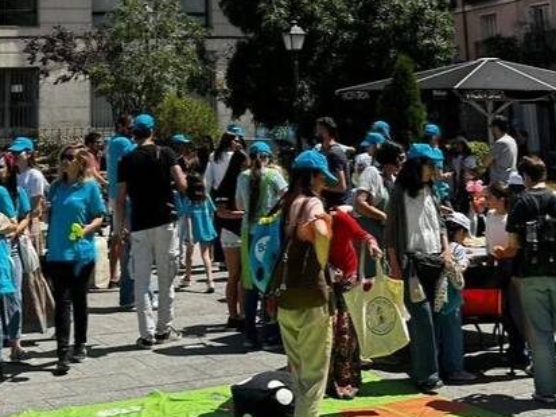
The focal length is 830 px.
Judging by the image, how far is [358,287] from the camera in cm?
645

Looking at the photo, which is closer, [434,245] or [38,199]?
[434,245]

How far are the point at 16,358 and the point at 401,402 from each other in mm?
3461

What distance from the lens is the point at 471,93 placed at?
14.8 metres

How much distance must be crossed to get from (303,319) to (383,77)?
2368 centimetres

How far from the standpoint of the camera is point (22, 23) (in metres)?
30.3

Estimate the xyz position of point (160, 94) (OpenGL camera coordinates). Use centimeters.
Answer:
(-365, 355, -2547)

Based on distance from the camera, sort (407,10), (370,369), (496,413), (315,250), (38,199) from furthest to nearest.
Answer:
1. (407,10)
2. (38,199)
3. (370,369)
4. (496,413)
5. (315,250)

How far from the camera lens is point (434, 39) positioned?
28.1 m

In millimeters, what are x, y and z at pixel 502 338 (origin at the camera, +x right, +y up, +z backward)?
(1994, -1152, -7752)

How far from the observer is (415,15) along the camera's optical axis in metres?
27.8

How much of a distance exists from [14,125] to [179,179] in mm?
24266

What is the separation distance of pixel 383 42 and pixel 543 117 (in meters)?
13.3

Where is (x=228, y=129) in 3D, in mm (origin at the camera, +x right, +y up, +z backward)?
(-640, 1011, -10566)

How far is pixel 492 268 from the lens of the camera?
24.5ft

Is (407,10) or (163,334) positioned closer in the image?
(163,334)

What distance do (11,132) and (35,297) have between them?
23434 mm

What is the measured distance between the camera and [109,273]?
12.1m

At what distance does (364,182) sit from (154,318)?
2.71 meters

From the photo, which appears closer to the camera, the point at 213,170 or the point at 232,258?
the point at 232,258

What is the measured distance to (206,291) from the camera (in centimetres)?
1126

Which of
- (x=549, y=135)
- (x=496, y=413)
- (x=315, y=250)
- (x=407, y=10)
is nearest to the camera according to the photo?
(x=315, y=250)

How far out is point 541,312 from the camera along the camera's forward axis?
6.24m
